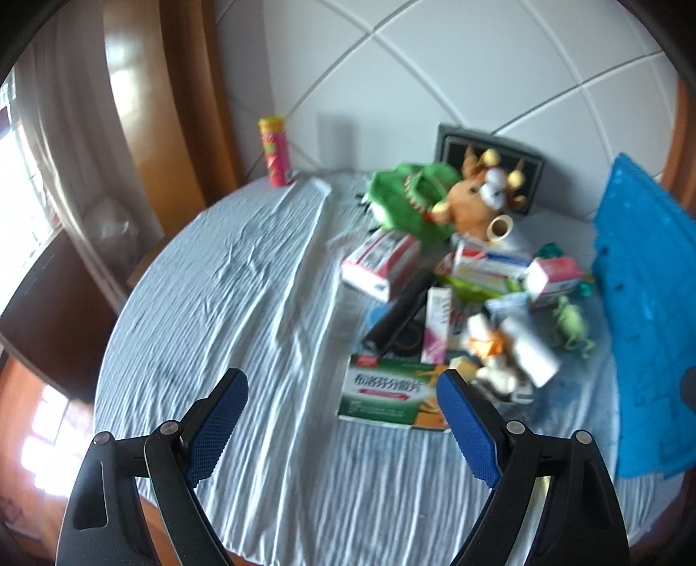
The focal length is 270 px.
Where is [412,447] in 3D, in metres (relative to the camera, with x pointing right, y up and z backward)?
(0.080, -0.174, -0.271)

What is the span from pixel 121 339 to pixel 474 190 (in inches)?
27.45

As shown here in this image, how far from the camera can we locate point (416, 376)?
31.2 centimetres

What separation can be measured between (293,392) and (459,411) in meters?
0.27

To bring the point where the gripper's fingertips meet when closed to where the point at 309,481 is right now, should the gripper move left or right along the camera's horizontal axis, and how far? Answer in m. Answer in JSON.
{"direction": "left", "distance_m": 0.039}

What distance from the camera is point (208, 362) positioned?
355mm

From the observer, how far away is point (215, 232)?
0.57 metres

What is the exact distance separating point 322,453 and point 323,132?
2.542ft

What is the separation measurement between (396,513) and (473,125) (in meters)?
0.83

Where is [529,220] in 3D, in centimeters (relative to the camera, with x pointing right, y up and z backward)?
(49.4, 20.5, -56.8)

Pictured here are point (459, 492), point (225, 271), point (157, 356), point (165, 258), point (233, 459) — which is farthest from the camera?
point (165, 258)

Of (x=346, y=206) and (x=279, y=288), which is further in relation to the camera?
(x=346, y=206)

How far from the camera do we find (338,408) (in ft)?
1.02

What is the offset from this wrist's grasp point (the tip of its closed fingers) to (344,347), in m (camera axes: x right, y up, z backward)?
(0.002, -0.034, -0.236)

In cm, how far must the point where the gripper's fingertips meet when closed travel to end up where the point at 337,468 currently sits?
20.5

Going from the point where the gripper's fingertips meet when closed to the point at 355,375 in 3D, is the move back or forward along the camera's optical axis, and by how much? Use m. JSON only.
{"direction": "forward", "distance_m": 0.187}

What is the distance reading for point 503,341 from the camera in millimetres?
290

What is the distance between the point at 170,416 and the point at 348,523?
0.27 meters

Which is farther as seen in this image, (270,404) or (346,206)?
(346,206)

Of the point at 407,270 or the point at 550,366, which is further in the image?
the point at 407,270

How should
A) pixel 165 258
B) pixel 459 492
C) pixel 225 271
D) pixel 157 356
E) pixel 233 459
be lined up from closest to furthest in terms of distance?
pixel 459 492
pixel 233 459
pixel 157 356
pixel 225 271
pixel 165 258

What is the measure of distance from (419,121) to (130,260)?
137.5cm

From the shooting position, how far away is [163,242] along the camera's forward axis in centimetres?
88.9

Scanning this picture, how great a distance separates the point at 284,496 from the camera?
23.6 cm

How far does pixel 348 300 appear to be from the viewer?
0.42 metres

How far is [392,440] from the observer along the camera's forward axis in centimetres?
27.9

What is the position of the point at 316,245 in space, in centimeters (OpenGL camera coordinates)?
(-5.3, 10.0, -50.8)
